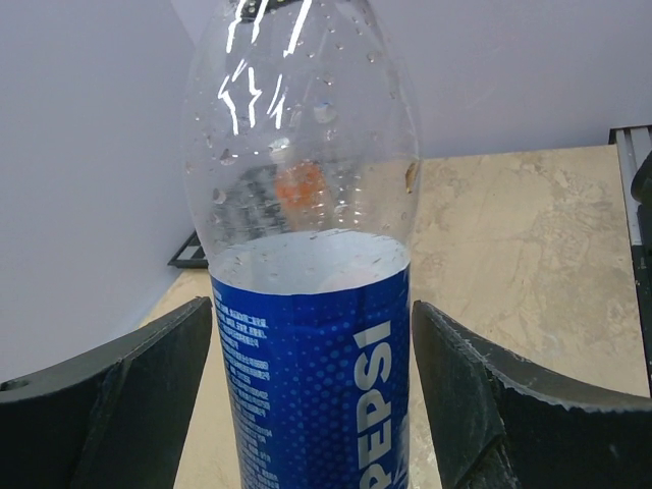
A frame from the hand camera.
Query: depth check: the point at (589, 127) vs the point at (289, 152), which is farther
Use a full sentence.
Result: From the camera's viewpoint, the farther of the point at (589, 127) and the point at (289, 152) is the point at (589, 127).
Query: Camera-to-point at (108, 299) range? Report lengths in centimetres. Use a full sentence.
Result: The point at (108, 299) lies at roughly 67.2 cm from the camera.
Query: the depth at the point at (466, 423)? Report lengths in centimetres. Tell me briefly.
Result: The point at (466, 423) sits 9.3 cm from the camera.
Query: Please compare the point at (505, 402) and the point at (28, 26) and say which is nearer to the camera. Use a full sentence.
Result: Checking the point at (505, 402) against the point at (28, 26), the one with less depth is the point at (505, 402).
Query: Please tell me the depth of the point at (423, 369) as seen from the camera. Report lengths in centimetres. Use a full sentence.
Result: As far as I can tell, the point at (423, 369) is 13.3 cm from the camera.
